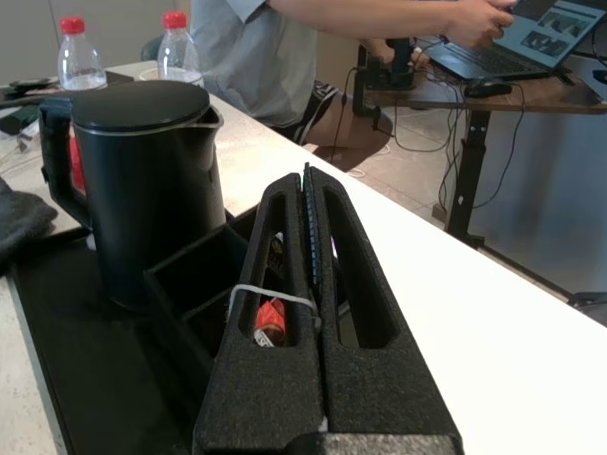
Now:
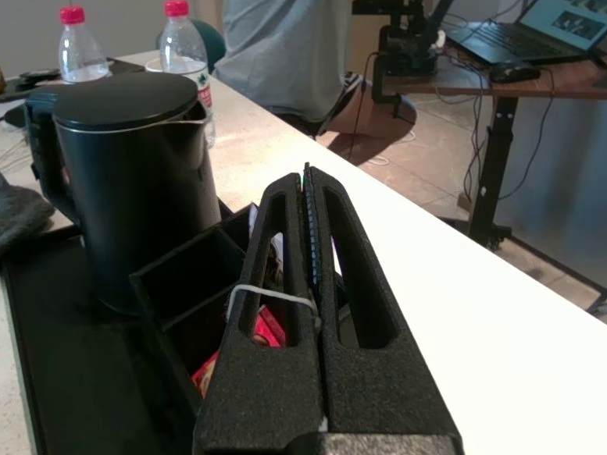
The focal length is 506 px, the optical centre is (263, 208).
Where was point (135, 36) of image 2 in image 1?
[118, 49]
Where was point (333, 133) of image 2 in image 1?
[313, 146]
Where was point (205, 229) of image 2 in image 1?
[214, 228]
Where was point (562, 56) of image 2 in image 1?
[531, 73]
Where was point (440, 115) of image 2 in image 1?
[414, 130]
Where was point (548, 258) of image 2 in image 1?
[519, 266]
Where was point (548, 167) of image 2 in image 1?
[518, 178]
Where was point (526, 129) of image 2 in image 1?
[499, 142]
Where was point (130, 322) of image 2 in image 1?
[140, 319]
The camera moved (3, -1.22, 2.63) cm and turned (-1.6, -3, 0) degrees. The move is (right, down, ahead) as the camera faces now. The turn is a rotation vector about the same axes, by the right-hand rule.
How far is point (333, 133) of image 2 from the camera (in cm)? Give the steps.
Match in image 1: (313, 146)
Lens distortion: small
With the camera's turn undone = (313, 146) rotated by (1.6, 3, 0) degrees = (340, 131)
Shift in x = 340 − 333 = 7 px, too small to triangulate
Estimated depth ≈ 146.2 cm
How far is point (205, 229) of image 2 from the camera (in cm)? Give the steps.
Match in image 1: (214, 228)
Lens distortion: small
With the camera's turn undone = (214, 228) rotated by (1.6, 3, 0) degrees = (241, 214)
Shift in x = 241 − 205 = 36 px
Pixels from centre = 241 − 263 = -22 px
Depth = (focal length × move right − pixels from centre × move ahead) ÷ shift = (506 × 3 − (-22) × 2.63) ÷ 36 = (1518 − (-57.86)) ÷ 36 = 1575.86 ÷ 36 = 43.8 cm
